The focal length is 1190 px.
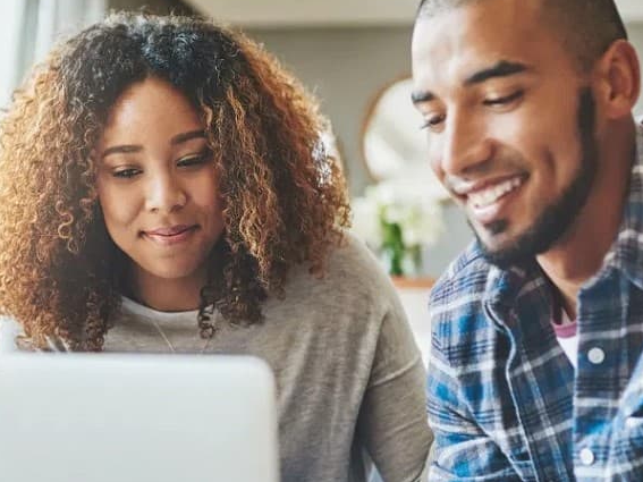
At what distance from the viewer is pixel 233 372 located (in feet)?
2.05

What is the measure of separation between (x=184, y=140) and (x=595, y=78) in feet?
1.84

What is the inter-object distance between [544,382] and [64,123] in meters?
0.73

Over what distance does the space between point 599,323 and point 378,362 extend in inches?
18.6

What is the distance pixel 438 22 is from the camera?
1107mm

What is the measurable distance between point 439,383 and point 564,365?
14 cm

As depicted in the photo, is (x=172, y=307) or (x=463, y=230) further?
(x=463, y=230)

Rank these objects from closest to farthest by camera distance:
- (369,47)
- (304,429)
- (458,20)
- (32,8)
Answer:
(458,20), (304,429), (32,8), (369,47)

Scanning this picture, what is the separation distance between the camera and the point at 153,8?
5436 mm

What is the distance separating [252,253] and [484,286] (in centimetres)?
39

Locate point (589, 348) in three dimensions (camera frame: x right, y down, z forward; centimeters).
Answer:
(24, 10, 106)

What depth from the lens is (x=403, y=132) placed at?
573cm

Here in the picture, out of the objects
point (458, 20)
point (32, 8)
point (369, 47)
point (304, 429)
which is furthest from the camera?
point (369, 47)

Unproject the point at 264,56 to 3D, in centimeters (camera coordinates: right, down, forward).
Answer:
(-8, -25, 166)

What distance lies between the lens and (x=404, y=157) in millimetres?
5712

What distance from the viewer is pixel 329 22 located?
19.2 feet

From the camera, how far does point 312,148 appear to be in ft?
5.42

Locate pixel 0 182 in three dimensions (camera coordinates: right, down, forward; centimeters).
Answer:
(-44, -8, 165)

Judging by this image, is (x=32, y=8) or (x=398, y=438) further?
(x=32, y=8)

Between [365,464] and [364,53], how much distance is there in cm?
446

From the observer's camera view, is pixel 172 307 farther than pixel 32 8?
No

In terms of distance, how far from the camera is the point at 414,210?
418 centimetres

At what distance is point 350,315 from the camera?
4.92 ft
